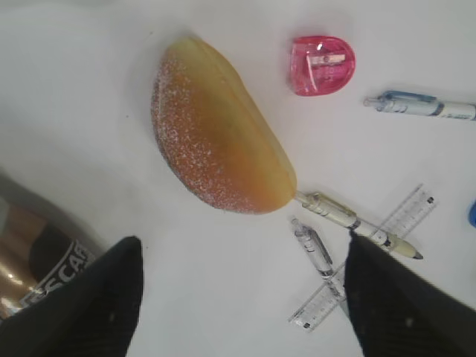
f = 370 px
(1) Operator question: how far should I jog the arm left/right and up/down to center on the sugar-dusted golden-brown bun in mm? No need to be exact. Count right and up as positive.
Solution: (-13, +17)
(2) sideways + vertical offset from gripper axis to the pen at pixel (x=394, y=100)
Measure in mm. No need to be exact. Count right and up as positive.
Solution: (+107, +22)
(3) What distance along the pointing axis separates the jaws from the sugar-dusted golden-brown bun in mm? No need to be exact.
Solution: 74
